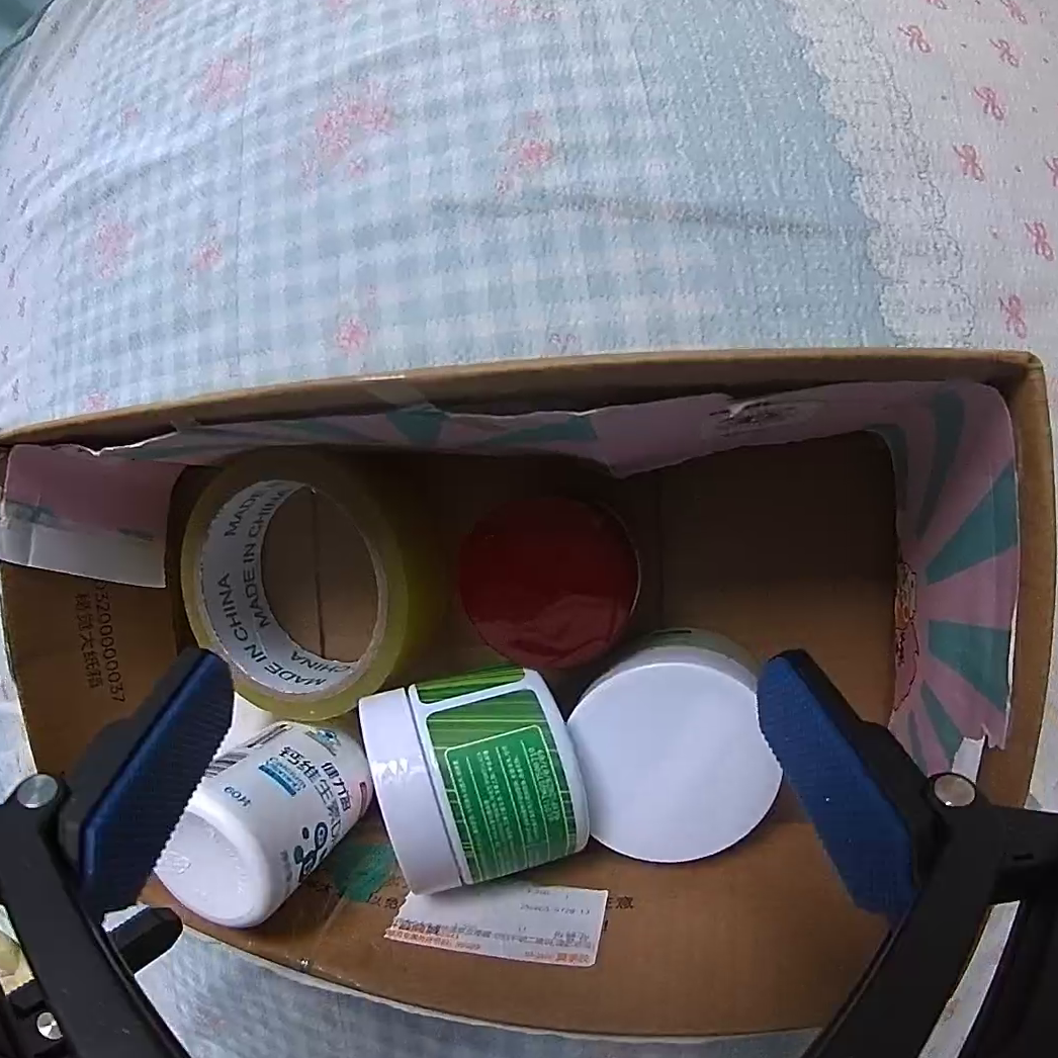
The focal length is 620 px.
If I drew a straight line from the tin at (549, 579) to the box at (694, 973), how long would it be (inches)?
Roughly 5.0 in.
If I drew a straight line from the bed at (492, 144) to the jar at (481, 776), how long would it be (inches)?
Roughly 8.7 in.
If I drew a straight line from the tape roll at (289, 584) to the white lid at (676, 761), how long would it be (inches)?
Roughly 6.5 in.
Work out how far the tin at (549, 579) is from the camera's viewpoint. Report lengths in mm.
178 mm.
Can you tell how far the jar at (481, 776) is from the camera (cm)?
15.4 cm or so.
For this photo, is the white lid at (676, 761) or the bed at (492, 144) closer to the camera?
Going with the white lid.
